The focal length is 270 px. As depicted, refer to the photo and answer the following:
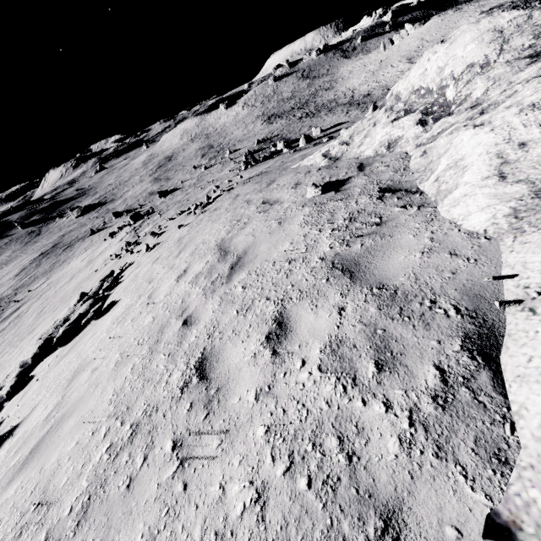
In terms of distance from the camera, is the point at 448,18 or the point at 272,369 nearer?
the point at 272,369

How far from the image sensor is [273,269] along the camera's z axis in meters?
4.37

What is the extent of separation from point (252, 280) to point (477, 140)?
3.75 m

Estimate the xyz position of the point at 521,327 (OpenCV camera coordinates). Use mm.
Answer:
(1728, 392, 1858)

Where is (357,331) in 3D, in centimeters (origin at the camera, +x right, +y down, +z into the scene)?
(81, 57, 254)

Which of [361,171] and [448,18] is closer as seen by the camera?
[361,171]

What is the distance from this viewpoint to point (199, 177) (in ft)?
165

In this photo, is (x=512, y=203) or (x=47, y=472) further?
(x=47, y=472)

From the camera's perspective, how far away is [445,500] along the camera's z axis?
4.64ft

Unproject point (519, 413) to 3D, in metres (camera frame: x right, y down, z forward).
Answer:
(1.41, 0.81, 1.53)

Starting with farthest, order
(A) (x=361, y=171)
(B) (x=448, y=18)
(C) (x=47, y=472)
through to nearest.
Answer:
(B) (x=448, y=18), (A) (x=361, y=171), (C) (x=47, y=472)

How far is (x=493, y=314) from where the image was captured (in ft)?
6.73

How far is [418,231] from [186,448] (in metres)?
3.45

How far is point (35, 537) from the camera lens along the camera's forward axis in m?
2.63

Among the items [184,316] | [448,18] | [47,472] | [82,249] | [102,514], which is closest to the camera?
[102,514]

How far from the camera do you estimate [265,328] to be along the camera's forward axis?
10.8 ft

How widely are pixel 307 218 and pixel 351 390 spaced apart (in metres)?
3.80

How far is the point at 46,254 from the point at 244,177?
5027 centimetres

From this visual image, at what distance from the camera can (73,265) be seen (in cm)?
3294

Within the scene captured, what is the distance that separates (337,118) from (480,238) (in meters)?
48.5

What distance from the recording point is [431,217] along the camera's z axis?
11.2 ft

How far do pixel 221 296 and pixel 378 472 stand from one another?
11.1ft

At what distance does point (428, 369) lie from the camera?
1.96 m
